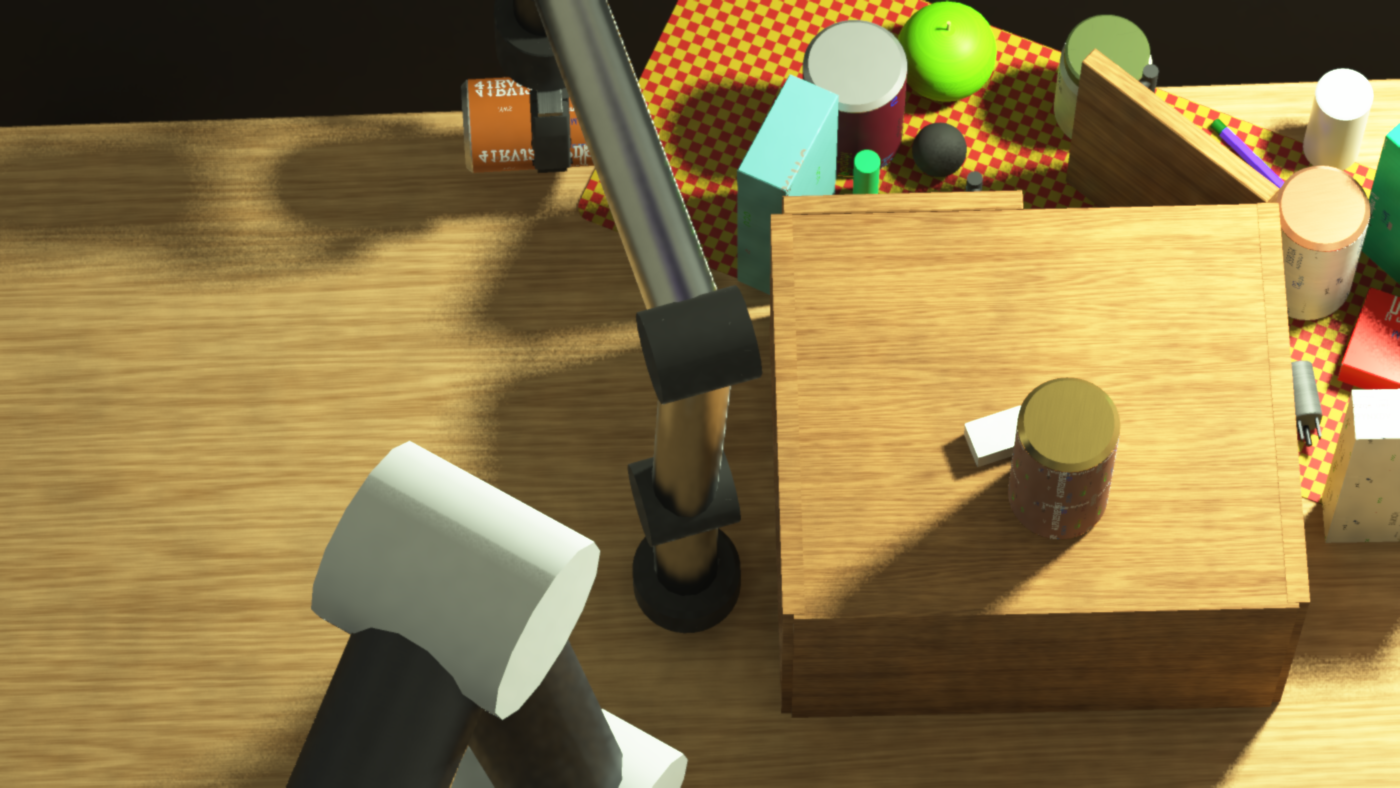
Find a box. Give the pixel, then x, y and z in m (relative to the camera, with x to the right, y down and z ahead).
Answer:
(783,170), at (0.057, -0.153, 3.251)

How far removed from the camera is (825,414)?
10.383 ft

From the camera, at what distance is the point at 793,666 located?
10.451 ft

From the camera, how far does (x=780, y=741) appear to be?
3273 mm

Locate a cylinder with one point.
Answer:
[1337, 119]

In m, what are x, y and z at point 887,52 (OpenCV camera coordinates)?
(0.133, -0.242, 3.363)

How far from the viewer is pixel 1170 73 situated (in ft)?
13.57

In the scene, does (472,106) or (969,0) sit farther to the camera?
(969,0)

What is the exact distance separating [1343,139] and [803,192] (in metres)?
0.40

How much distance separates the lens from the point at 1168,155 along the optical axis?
3283mm

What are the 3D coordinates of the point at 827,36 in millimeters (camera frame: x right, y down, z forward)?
(90, -254, 3369)

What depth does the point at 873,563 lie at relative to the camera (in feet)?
10.24

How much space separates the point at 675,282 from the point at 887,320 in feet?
1.21

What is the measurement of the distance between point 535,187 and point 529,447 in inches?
8.09

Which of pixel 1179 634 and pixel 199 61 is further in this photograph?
pixel 199 61

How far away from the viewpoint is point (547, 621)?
2.52 meters

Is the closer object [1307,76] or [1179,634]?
[1179,634]

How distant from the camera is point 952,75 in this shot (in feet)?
11.22

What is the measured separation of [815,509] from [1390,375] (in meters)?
0.47
